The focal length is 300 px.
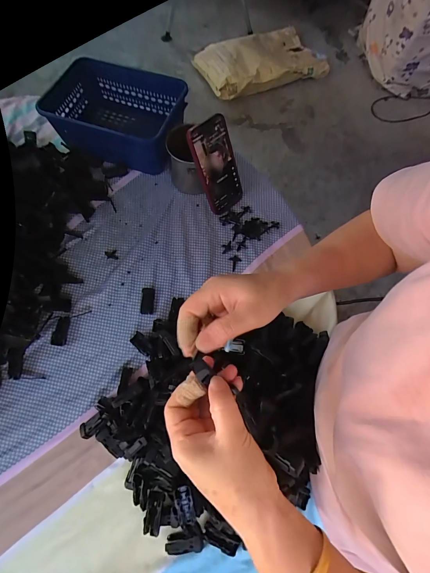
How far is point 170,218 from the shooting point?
577 mm

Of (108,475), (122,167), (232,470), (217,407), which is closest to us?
(232,470)

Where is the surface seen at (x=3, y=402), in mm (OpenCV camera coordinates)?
(-318, 175, 447)

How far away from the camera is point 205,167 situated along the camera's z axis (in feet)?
1.693

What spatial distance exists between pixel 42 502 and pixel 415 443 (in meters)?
0.462

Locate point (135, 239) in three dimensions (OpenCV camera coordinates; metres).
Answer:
(-0.151, -0.089, 0.559)

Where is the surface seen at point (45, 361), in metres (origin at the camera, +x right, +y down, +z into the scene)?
(-0.268, 0.119, 0.470)

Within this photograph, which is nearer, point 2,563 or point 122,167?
point 2,563

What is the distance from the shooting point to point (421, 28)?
177.2 centimetres

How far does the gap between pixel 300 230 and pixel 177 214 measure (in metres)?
0.241

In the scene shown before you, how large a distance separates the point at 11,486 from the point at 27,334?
21.1 cm

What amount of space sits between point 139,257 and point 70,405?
264mm

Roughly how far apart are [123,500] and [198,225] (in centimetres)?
45.4

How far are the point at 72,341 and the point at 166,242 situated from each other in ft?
0.766

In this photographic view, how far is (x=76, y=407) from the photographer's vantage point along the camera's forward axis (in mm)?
447

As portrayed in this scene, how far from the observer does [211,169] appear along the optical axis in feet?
1.715

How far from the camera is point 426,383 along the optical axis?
0.200 metres

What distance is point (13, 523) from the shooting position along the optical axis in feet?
1.285

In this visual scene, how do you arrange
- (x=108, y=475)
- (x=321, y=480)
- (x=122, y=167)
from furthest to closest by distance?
(x=122, y=167)
(x=108, y=475)
(x=321, y=480)

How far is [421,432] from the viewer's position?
191 millimetres

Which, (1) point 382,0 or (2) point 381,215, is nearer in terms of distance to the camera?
(2) point 381,215

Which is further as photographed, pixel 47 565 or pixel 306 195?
pixel 306 195

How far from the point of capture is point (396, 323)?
0.717 ft
